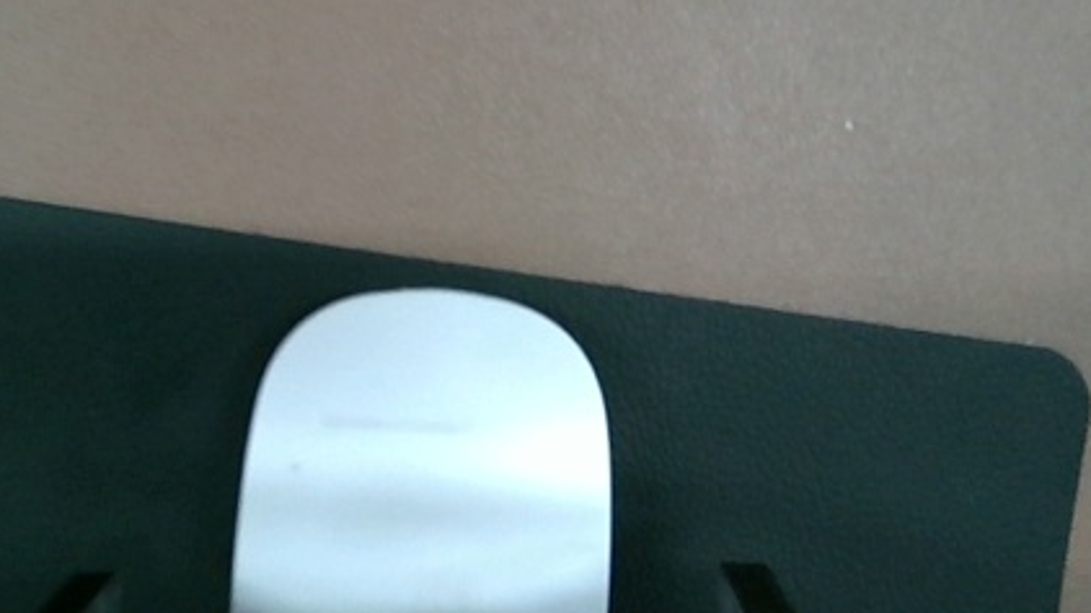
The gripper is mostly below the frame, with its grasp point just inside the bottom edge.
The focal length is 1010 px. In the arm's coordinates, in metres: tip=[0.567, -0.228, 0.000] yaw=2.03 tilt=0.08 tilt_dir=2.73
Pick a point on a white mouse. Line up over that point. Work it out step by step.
White mouse: at (414, 531)
Going straight down, the gripper lands at: (426, 586)
Offset right in the image: about -0.001 m
Offset up in the image: about 0.011 m
Image right, in the arm's axes = (cos(yaw), sin(yaw)) = (cos(2.03), sin(2.03)) = (-0.443, 0.896)
Image up, in the arm's axes = (-sin(yaw), cos(yaw)) = (-0.896, -0.443)
Move = offset right * image right + offset up * image up = -0.001 * (-0.443, 0.896) + 0.011 * (-0.896, -0.443) = (-0.009, -0.006) m
Goal = tip + move = (0.567, -0.228) + (-0.009, -0.006) = (0.558, -0.234) m
Distance to move = sqrt((-0.009)^2 + (-0.006)^2) = 0.011 m
Lined up before moving (within 0.02 m)? 0.011 < 0.02, so yes
